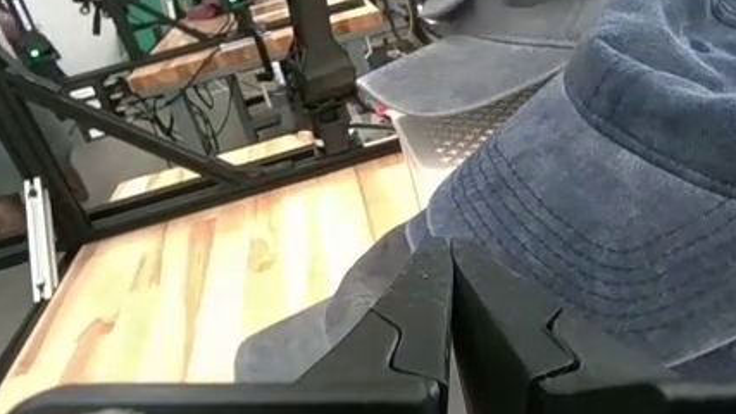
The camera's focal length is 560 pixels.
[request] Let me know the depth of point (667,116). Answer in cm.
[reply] 17.3 centimeters
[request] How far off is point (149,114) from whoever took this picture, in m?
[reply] 1.910 meters
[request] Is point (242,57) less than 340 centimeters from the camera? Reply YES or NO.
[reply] YES
